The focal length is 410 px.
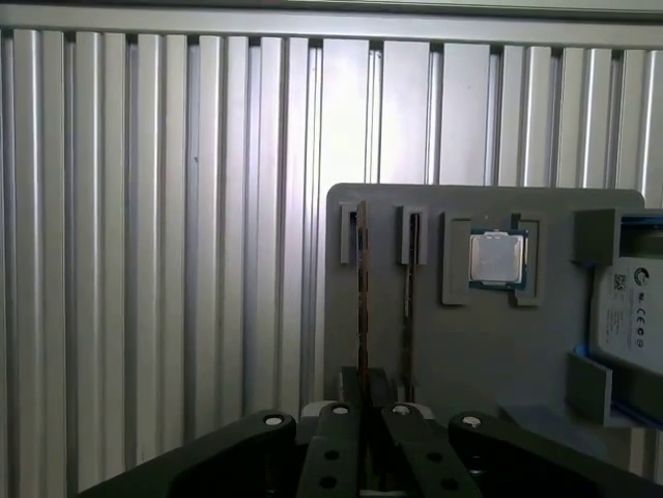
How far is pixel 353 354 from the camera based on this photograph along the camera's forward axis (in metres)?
0.261

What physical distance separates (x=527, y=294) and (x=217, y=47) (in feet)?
0.821

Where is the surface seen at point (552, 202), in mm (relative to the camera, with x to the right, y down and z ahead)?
(140, -32, 258)

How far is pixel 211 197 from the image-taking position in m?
0.264

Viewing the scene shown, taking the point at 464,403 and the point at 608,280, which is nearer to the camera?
the point at 608,280

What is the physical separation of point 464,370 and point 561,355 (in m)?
0.064

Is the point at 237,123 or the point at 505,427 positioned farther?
the point at 237,123

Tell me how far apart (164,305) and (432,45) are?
9.55 inches

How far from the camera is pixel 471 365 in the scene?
264 millimetres

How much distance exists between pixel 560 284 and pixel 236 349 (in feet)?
0.702

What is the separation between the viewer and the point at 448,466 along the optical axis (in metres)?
0.083

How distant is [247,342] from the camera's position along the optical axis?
26.9cm

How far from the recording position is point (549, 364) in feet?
0.866

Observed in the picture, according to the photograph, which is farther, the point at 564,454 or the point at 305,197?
the point at 305,197

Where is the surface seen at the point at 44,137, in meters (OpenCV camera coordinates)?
(-0.186, -0.075, 0.262)

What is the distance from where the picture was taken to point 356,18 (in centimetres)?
26.0

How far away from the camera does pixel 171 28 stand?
10.17 inches

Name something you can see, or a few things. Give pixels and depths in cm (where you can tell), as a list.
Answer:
- pale label [628, 311]: 22.6 cm
- square silver processor chip [497, 258]: 25.2 cm
- ram [361, 301]
